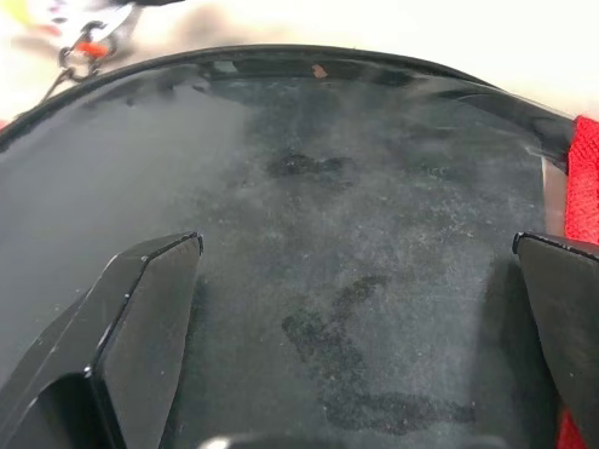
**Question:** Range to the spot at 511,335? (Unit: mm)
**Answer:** The depth is 96 mm.

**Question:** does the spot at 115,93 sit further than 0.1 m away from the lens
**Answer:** yes

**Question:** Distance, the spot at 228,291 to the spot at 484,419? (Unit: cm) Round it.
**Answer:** 6 cm

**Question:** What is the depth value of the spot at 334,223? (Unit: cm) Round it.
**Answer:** 12 cm or so.

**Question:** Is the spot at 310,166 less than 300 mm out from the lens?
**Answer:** yes

